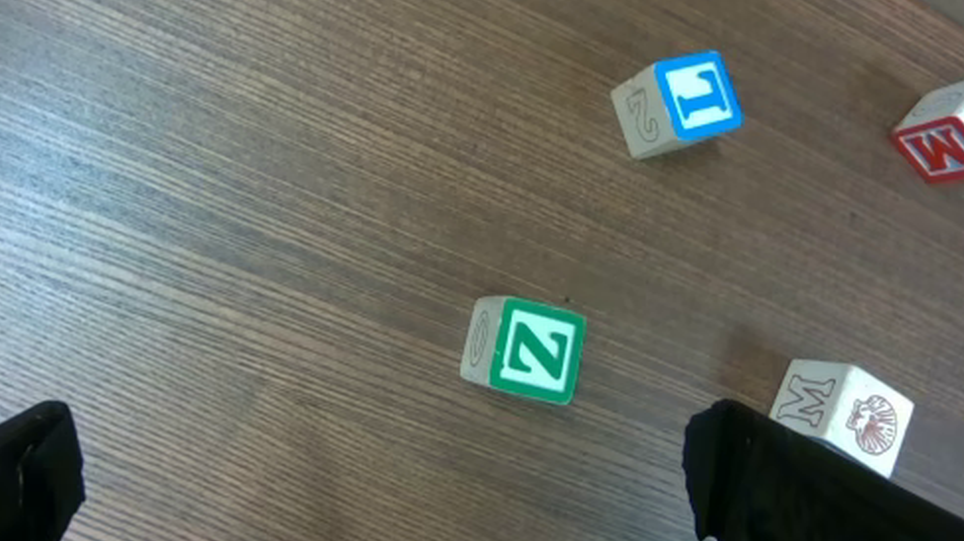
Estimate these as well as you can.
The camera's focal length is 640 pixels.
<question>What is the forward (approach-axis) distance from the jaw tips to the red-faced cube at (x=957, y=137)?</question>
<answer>The fingertips would draw even with the red-faced cube at (x=957, y=137) after a forward move of 7.2 in.</answer>
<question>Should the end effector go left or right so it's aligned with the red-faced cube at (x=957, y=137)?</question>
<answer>To reach the red-faced cube at (x=957, y=137), the hand has to go right.</answer>
